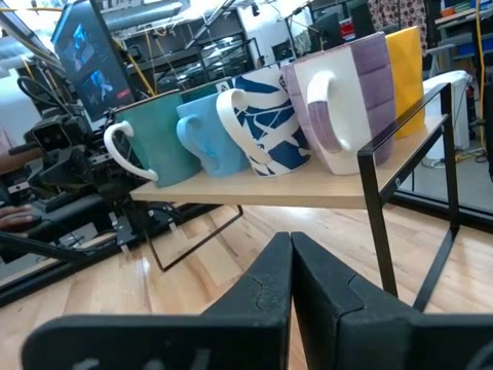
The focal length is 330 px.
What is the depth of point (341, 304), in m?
0.062
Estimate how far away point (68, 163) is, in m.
0.475
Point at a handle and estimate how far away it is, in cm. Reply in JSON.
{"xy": [230, 102], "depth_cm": 30.0}
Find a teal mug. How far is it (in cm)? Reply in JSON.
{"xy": [148, 118], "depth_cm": 43.6}
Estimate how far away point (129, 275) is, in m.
0.588
